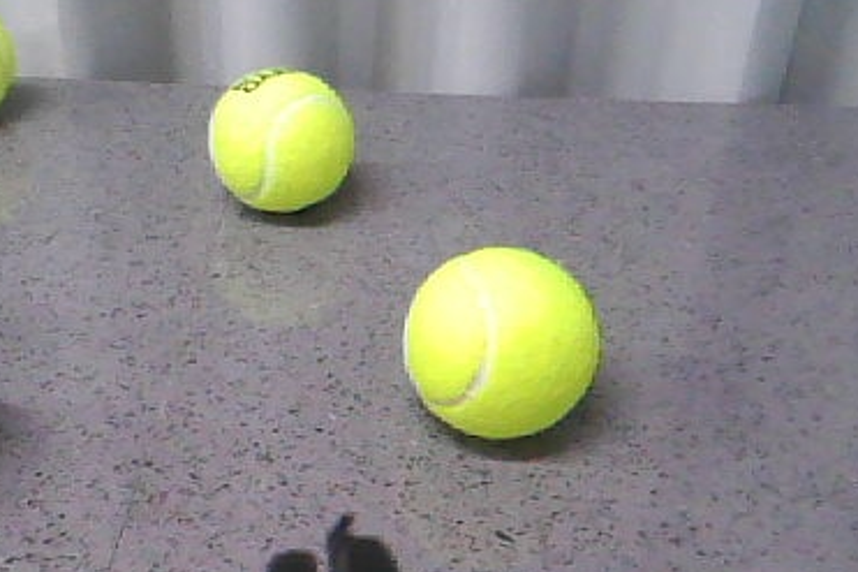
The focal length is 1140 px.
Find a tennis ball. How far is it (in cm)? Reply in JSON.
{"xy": [498, 327], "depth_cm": 37.0}
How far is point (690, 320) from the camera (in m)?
0.47
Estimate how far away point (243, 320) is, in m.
0.47
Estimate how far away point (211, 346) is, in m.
0.45
